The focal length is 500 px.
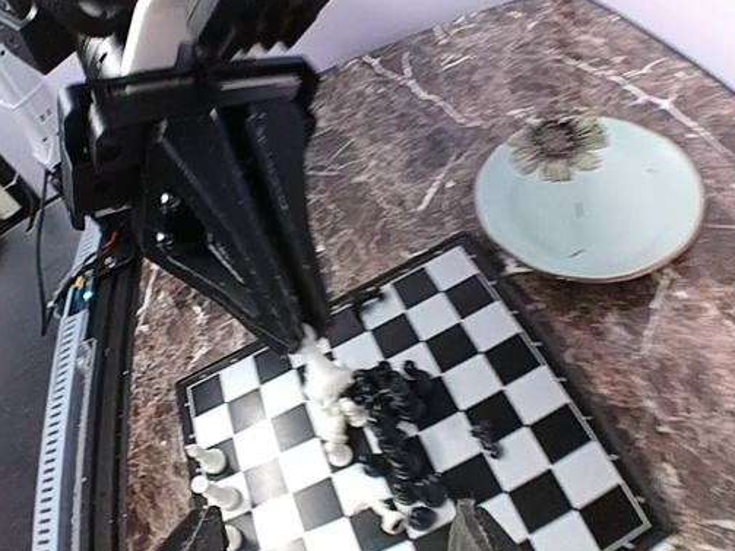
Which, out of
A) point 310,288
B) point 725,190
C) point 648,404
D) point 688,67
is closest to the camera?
point 310,288

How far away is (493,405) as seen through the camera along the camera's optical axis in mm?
313

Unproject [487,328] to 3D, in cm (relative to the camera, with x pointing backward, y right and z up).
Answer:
(-35.0, 8.6, -3.7)

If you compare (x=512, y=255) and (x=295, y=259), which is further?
(x=512, y=255)

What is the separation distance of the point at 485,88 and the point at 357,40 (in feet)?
0.852

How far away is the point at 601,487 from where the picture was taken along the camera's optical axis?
258mm

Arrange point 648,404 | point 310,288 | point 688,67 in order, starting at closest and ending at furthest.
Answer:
1. point 310,288
2. point 648,404
3. point 688,67

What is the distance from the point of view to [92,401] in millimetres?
444

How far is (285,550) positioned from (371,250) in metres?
0.266

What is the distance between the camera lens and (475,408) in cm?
31.6

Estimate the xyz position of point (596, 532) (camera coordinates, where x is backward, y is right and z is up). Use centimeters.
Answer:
(-24.2, 13.4, -14.6)

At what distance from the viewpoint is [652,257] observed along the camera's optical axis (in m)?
0.335

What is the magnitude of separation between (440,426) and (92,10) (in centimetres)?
30.2

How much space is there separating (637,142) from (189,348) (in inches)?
18.29

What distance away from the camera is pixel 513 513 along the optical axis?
266mm

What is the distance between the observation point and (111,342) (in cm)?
48.9

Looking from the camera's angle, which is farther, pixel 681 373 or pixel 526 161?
pixel 526 161

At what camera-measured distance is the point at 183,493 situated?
0.356 meters

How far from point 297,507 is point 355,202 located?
0.301 m

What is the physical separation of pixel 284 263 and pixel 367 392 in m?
0.184

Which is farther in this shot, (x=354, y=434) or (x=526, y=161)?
(x=526, y=161)

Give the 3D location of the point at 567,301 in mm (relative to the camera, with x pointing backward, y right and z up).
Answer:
(-360, 152, -20)

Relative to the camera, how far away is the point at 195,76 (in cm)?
15.7
